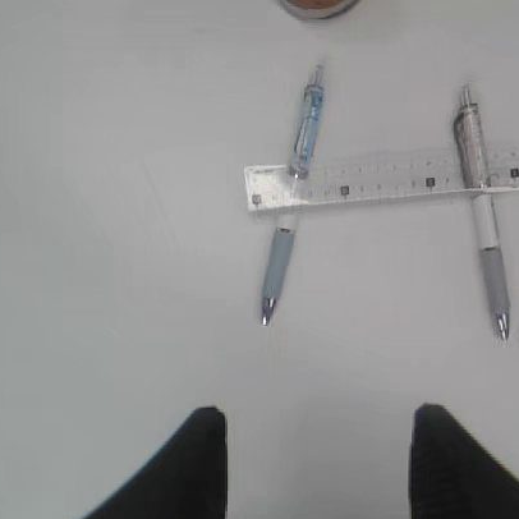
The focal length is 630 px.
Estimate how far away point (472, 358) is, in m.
0.376
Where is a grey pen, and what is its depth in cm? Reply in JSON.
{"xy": [315, 90], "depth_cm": 35.5}
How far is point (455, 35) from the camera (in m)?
0.370
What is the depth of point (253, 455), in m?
0.365
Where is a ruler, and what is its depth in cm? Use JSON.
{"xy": [426, 173], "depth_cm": 36.5}
